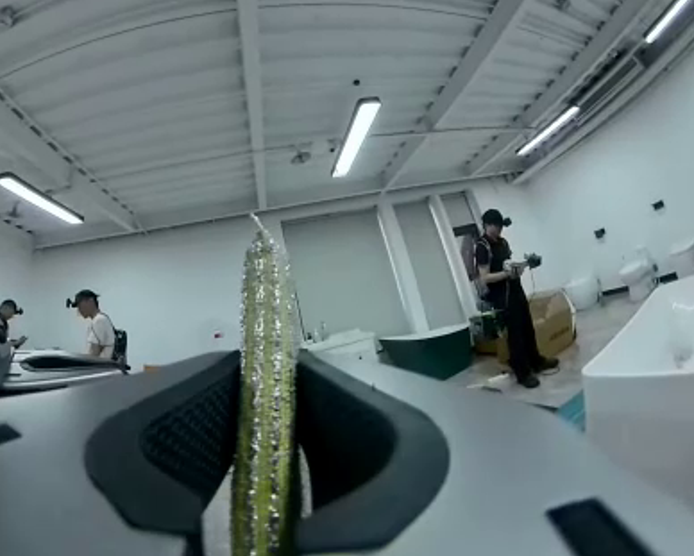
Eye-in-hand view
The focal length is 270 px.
Query: Give me the range from the camera to point (122, 254). (in metres) A rough figure will do. Tell me briefly.
Result: It's roughly 3.1 metres from the lens.
Query: What's the range from the camera to point (97, 172), in metres? A rough figure will do. Tell me briefly.
Result: It's 1.8 metres away.
Query: Camera-to-point (156, 183) range, in metres? A rough figure will do. Tell me briefly.
Result: Maybe 2.4 metres.
Query: Which is at a greater distance from the camera, point (440, 47) or point (181, 295)? Tell me briefly.
Result: Point (181, 295) is more distant.
Query: Please give distance of point (97, 172) from point (181, 295). (in metres) A rough figure will do. Tell me briefly.
Result: The distance is about 2.0 metres.
